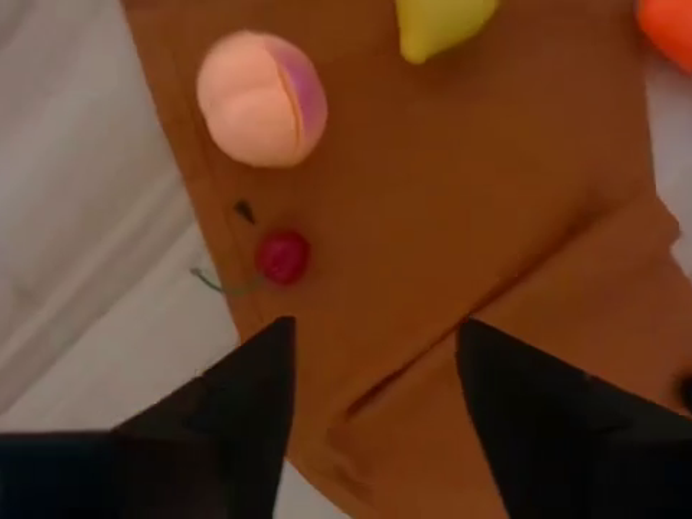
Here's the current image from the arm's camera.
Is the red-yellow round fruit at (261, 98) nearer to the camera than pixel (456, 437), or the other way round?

the red-yellow round fruit at (261, 98)

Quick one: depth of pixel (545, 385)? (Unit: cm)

7.2 centimetres

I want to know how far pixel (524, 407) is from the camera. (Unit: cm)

7.6 centimetres

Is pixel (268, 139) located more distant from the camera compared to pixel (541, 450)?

yes

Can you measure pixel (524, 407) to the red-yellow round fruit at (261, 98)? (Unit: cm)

14.3 centimetres

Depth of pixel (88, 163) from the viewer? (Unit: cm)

21.3 centimetres

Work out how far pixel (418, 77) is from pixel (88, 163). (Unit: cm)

15.8 centimetres

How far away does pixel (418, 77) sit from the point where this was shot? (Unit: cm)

21.8 centimetres

